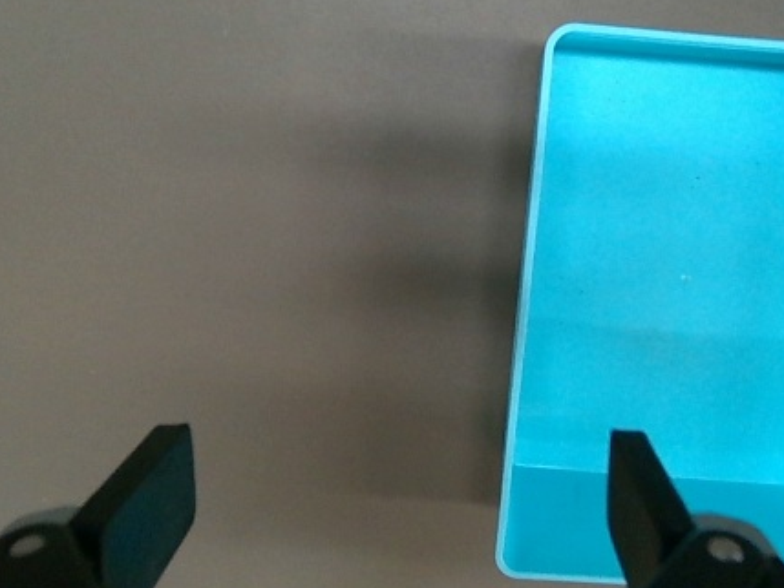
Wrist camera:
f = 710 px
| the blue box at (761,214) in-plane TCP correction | 219 millimetres to the right; 8 millimetres up |
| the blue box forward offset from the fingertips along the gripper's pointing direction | 308 millimetres |
